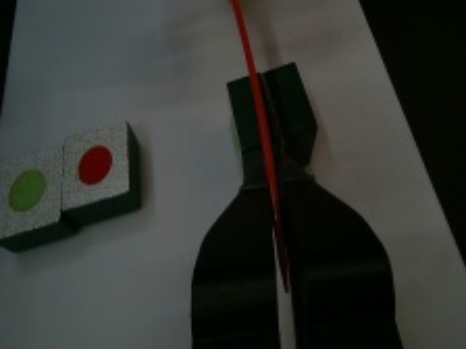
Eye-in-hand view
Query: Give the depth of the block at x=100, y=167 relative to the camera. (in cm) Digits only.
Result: 17.1
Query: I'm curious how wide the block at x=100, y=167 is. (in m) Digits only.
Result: 0.039
